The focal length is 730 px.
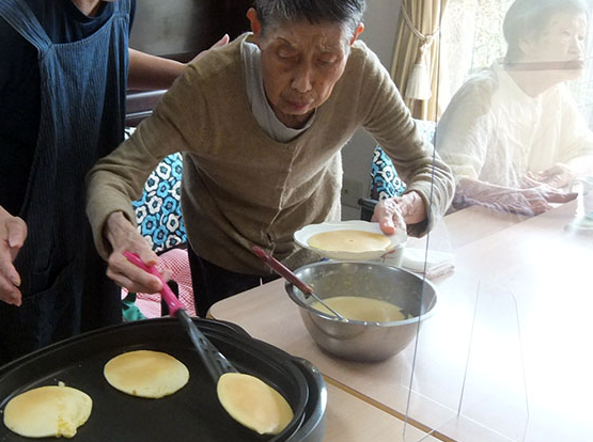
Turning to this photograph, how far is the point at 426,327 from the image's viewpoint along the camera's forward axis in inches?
47.6

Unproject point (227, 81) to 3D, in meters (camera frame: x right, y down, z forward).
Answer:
(-0.13, -0.27, 1.40)

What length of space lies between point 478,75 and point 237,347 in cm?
57

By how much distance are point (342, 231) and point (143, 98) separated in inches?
70.3

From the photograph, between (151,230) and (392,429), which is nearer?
(392,429)

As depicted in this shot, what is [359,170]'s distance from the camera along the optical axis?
3.92 metres

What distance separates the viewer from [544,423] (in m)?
1.05

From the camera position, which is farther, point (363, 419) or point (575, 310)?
point (575, 310)

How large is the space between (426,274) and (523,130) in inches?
11.2

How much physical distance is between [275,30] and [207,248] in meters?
0.53

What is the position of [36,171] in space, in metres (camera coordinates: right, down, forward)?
(-0.46, -0.09, 1.28)

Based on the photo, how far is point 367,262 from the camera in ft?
4.27

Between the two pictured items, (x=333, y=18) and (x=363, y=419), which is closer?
(x=363, y=419)

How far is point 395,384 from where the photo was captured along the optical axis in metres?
1.13

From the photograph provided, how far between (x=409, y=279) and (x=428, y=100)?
7.52ft

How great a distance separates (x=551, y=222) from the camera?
1.29 meters

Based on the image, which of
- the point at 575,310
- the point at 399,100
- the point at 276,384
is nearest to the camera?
the point at 276,384

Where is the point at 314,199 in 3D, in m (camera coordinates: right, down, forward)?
(0.04, -0.05, 1.61)

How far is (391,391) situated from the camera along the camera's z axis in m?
1.11

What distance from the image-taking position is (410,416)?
41.2 inches

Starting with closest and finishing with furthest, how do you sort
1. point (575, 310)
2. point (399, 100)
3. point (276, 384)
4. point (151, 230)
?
point (276, 384), point (575, 310), point (399, 100), point (151, 230)

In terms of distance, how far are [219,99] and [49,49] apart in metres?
0.33

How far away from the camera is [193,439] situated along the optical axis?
909 millimetres
